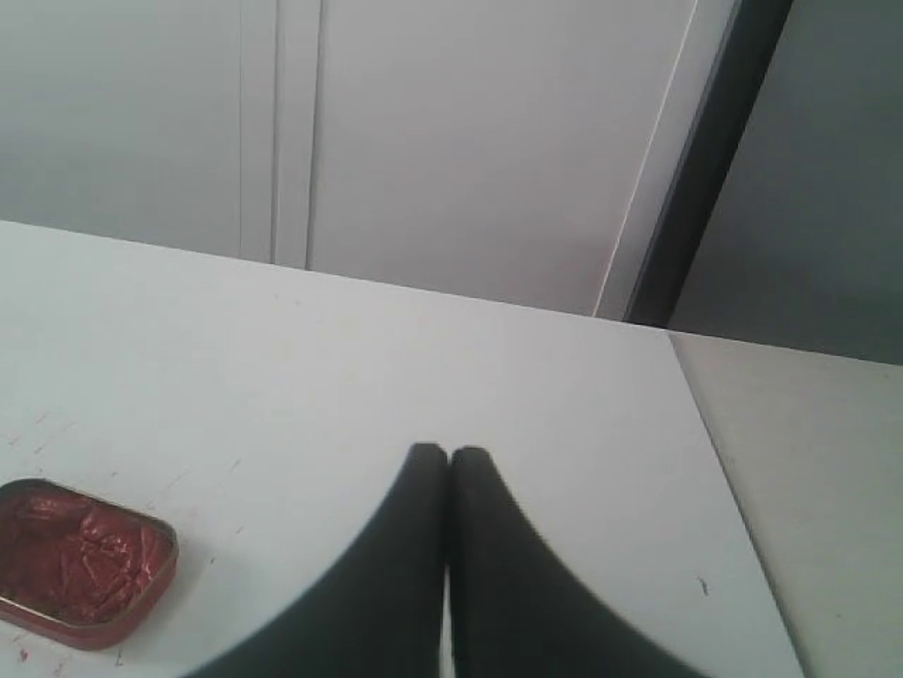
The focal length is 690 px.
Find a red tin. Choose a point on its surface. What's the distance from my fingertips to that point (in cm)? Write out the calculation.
Where the fingertips would meet: pixel (458, 503), depth ≈ 12.0 cm
Red tin: pixel (78, 558), depth ≈ 44.3 cm
Forward = object depth − fingertip depth = 44.3 − 12.0 = 32.3 cm
Right of the fingertips ≈ -23.6 cm
Down from the fingertips ≈ 12.5 cm
Distance = √(forward² + right² + down²) = √(32.3² + (-23.6)² + 12.5²) = 41.9 cm
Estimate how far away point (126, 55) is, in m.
0.835
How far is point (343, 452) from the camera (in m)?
0.560
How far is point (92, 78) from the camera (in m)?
0.854
